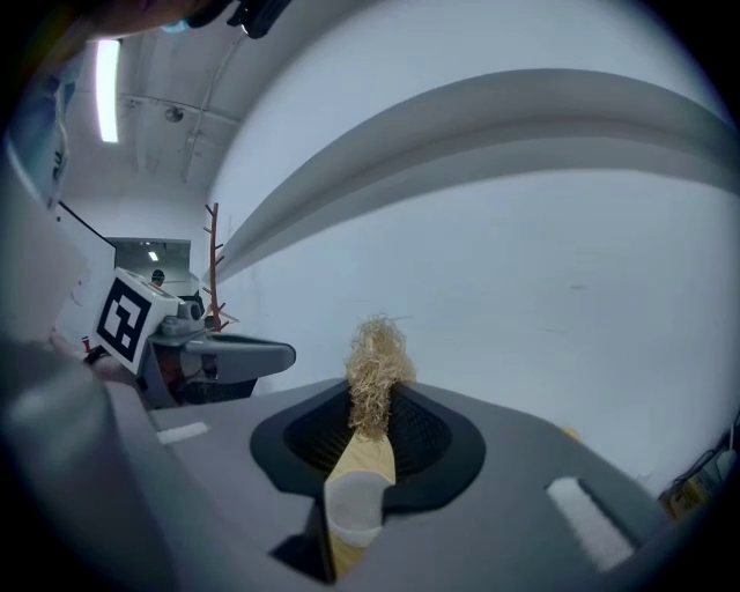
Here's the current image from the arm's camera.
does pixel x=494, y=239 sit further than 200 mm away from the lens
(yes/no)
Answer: yes
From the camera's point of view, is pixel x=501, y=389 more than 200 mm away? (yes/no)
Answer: yes
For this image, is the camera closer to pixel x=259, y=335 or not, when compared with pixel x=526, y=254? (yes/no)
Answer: no
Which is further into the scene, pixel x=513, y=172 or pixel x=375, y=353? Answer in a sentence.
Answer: Pixel x=513, y=172 is further.
